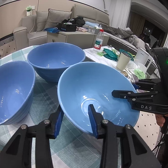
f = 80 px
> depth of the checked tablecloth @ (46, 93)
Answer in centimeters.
20 cm.
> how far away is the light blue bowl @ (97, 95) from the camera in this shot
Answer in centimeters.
20 cm.
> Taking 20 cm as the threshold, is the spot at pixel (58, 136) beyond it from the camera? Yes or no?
No.
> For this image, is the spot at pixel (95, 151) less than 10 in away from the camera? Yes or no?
Yes.
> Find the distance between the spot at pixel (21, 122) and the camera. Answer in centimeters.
13 cm.
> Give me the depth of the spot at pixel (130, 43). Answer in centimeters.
145 cm.
